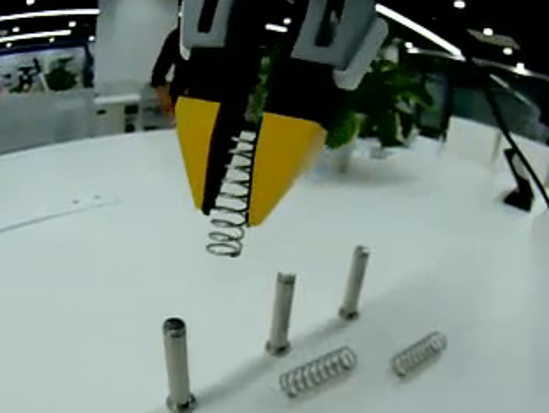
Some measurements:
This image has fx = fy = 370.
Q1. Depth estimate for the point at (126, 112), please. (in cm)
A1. 279.1 cm

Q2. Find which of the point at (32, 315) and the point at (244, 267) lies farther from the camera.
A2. the point at (244, 267)

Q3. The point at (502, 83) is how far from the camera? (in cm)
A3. 495.7 cm

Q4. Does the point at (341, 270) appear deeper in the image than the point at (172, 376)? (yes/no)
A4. yes

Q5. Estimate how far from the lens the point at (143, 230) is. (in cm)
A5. 41.6 cm

